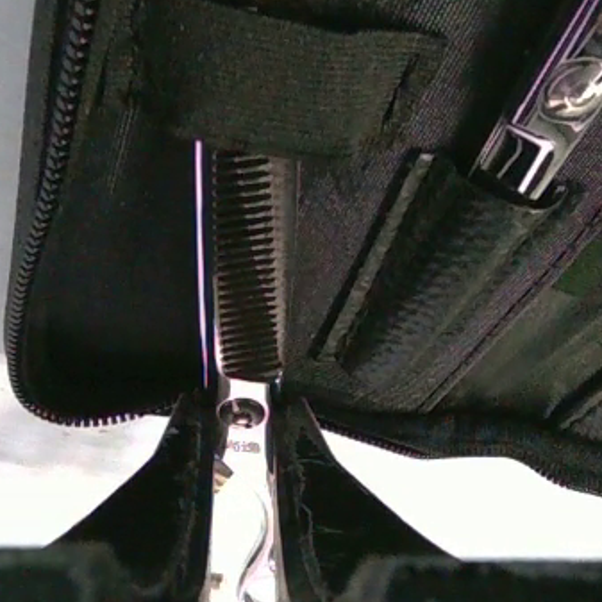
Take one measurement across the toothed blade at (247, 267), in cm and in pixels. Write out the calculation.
Real span ≈ 1.1 cm
Edge pixels: (214, 266), (285, 269)
Span in pixels = √((285 − 214)² + (269 − 266)²) = 71 px
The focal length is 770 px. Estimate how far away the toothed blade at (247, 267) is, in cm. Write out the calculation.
Distance from the camera = focal length × real span ÷ span in pixels = 770 × 1.1 ÷ 71 = 11.9 cm
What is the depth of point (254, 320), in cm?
12.2
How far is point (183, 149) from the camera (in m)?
0.105
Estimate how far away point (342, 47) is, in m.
0.090
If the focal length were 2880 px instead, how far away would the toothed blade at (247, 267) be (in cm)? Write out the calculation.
Distance from the camera = focal length × real span ÷ span in pixels = 2880 × 1.1 ÷ 71 = 44.6 cm
